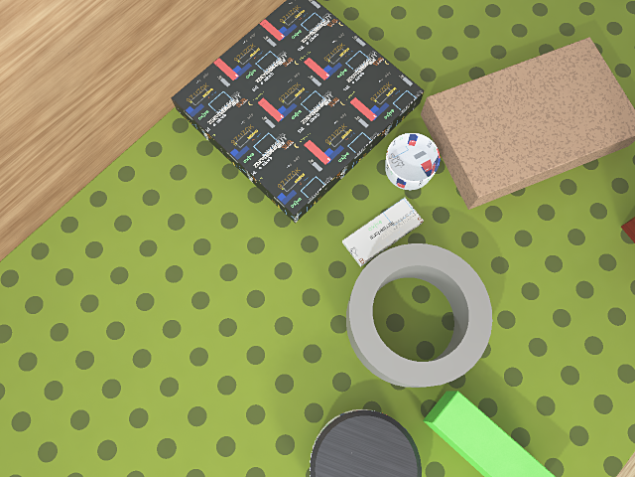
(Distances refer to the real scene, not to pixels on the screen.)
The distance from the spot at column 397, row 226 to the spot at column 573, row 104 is 19.4 cm.
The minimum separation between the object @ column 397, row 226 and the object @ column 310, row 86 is 4.3 cm.
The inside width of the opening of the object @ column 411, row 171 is 4.6 cm.
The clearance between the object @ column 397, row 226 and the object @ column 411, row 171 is 1.0 cm.
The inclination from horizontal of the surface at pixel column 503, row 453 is 0 degrees.
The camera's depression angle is 74 degrees.
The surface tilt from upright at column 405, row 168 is 90 degrees.
